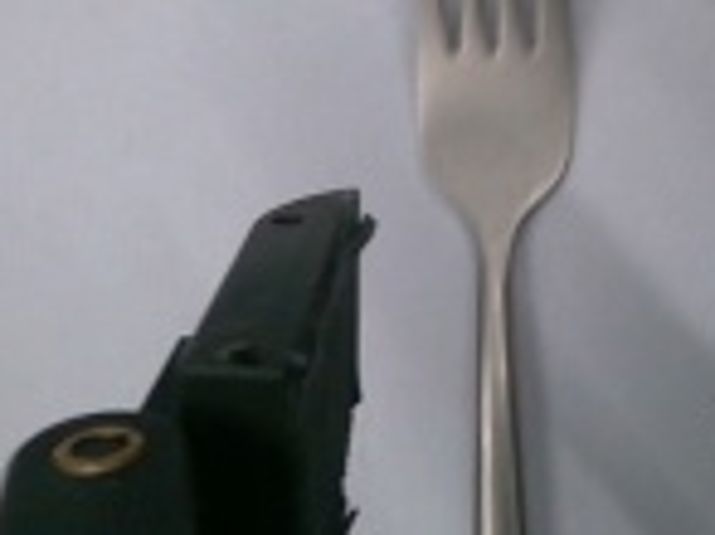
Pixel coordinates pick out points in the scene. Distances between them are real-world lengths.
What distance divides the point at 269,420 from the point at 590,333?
8.8 centimetres

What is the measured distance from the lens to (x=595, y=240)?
0.504 ft

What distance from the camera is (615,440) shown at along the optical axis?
0.488ft

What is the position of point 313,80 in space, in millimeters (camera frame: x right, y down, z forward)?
(-6, -29, 164)

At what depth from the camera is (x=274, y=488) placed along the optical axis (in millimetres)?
74

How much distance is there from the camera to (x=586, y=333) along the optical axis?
152 mm

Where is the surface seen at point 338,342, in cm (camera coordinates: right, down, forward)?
(-0.1, 0.6, 8.7)

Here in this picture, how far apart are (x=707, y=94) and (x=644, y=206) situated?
0.020 m

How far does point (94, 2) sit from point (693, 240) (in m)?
0.102

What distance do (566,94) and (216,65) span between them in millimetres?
55

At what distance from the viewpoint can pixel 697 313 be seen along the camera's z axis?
0.149m

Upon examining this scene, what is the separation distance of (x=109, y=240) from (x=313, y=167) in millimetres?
33

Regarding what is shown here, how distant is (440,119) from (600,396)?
47 millimetres

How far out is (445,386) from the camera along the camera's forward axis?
0.154 metres

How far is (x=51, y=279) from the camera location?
0.167 metres

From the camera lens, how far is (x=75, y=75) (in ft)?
0.562

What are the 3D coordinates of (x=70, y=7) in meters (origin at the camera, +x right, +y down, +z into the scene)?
(-0.046, -0.043, 0.173)

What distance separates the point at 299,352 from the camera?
0.248 ft
